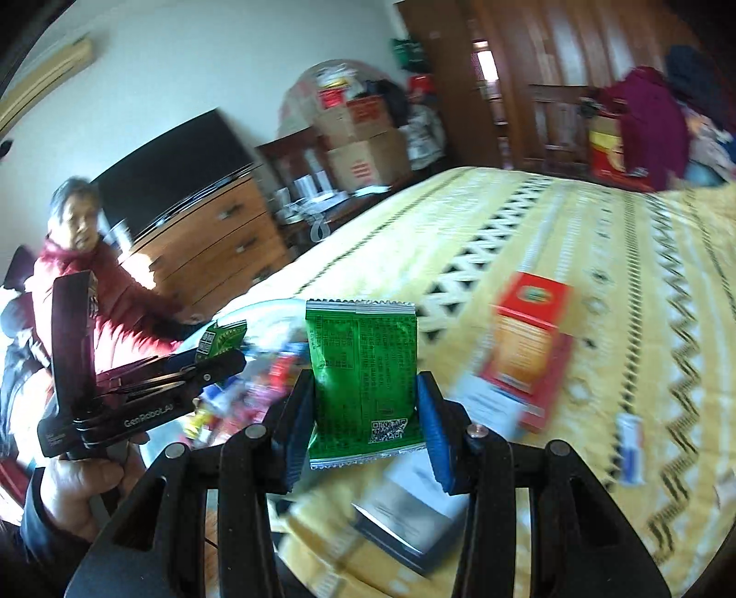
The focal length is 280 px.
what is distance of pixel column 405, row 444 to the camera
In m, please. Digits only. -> 0.112
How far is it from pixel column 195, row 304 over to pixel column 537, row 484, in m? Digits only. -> 1.358
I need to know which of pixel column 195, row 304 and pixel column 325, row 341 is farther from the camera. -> pixel column 195, row 304
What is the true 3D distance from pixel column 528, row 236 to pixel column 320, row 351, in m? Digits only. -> 0.701
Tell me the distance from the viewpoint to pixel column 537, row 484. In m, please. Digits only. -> 0.061
